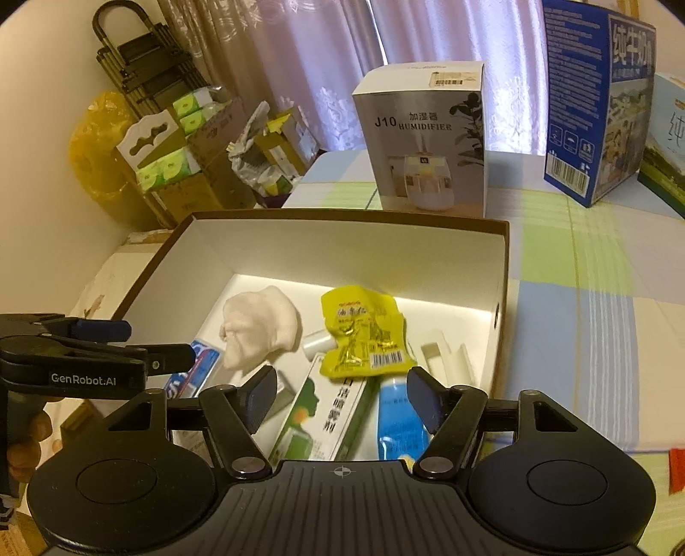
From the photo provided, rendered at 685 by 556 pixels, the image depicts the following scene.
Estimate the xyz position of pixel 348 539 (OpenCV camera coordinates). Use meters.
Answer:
(0.001, 0.038, 0.039)

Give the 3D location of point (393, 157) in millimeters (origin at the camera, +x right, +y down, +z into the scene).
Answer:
(53, -146, 312)

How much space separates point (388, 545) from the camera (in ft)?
0.122

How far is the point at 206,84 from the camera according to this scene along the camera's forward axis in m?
1.298

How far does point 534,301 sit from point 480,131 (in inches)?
6.66

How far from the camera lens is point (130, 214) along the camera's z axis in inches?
47.55

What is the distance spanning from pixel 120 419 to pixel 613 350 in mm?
342

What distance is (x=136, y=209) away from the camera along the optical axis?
1193mm

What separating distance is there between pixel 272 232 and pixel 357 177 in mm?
232

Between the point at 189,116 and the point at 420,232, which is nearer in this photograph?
the point at 420,232

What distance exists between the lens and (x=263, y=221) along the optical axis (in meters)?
0.289

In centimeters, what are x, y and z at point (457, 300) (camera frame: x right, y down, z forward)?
(10.5, 0.4, 27.9)

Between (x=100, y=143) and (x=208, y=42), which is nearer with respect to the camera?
(x=100, y=143)

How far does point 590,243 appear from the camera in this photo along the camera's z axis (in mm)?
286

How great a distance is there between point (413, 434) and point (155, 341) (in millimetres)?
273

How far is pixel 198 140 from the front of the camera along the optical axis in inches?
32.00

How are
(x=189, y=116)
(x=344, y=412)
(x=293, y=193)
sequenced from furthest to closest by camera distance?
(x=189, y=116), (x=293, y=193), (x=344, y=412)

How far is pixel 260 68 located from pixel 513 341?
151.2 cm

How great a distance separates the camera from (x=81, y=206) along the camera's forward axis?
99.3 centimetres

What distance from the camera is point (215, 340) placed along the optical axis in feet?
1.133

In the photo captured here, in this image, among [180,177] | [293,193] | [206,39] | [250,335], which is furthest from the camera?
[206,39]

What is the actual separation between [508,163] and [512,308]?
267 millimetres

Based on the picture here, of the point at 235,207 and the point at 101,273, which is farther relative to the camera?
the point at 101,273
